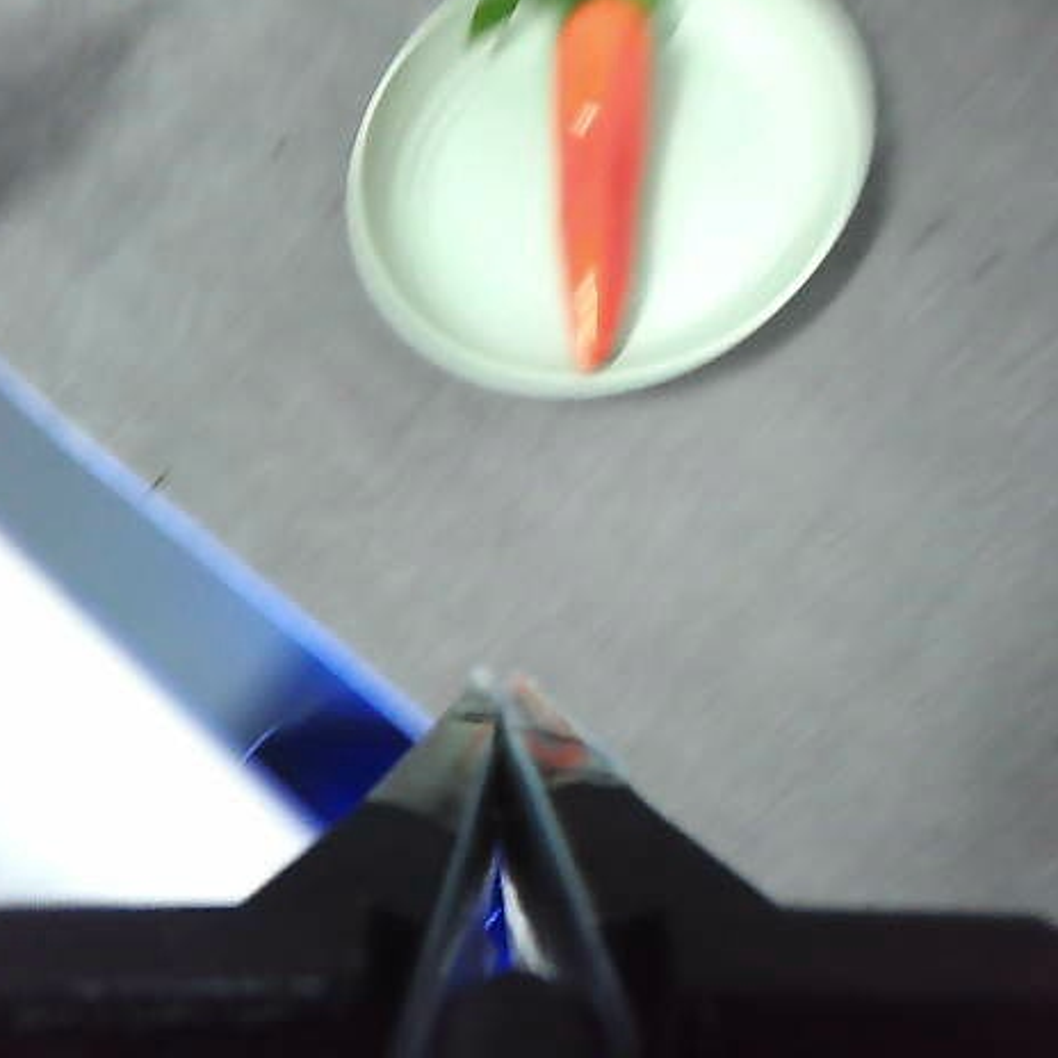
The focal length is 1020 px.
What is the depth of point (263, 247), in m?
0.452
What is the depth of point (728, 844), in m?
0.336
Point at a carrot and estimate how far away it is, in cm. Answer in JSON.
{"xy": [603, 49], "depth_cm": 39.5}
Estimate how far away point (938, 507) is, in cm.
35.5
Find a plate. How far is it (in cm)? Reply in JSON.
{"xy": [764, 87], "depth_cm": 41.5}
